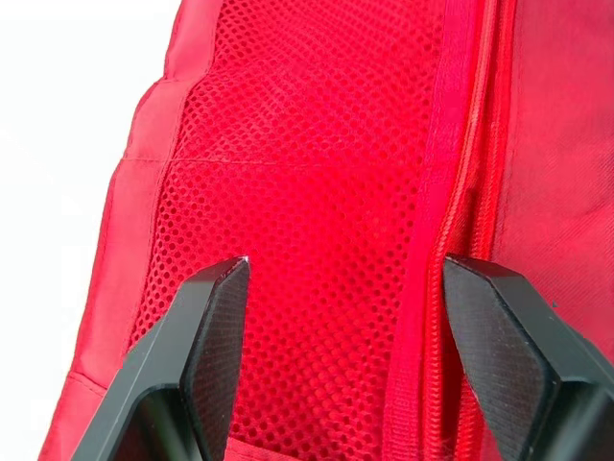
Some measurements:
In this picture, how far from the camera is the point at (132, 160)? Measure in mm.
163 mm.
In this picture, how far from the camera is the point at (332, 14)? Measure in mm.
146 mm.
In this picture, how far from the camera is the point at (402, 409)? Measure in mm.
96 mm.
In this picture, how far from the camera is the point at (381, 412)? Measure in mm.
99 mm.
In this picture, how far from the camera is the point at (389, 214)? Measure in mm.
114 mm.
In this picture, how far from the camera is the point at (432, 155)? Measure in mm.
110 mm.
